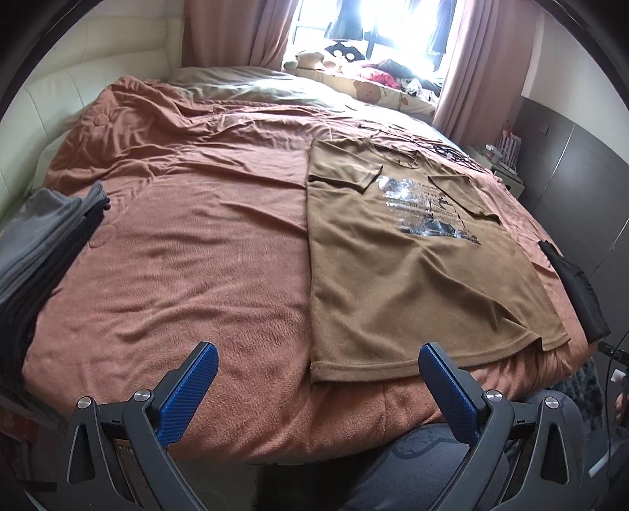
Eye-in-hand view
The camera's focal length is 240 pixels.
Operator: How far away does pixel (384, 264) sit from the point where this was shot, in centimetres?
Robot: 31.1
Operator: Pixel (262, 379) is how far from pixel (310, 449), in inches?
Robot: 2.9
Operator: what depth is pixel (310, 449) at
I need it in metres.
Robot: 0.153
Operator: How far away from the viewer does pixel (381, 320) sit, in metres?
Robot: 0.244
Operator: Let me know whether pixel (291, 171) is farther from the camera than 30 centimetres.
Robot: Yes
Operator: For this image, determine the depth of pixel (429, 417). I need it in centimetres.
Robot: 17.7
